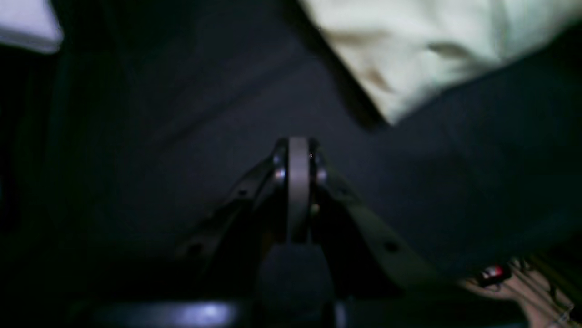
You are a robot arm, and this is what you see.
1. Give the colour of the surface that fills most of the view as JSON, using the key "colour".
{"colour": "black"}
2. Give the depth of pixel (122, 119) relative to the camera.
250 mm.
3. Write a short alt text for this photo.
A dim, blurry view past a dark gripper shows a pale, crumpled item on a dark surface.
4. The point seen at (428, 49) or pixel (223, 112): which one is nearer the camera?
The point seen at (428, 49).
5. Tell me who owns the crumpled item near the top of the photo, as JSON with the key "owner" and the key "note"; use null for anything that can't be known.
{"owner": null, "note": "The photo doesn't show who owns it."}
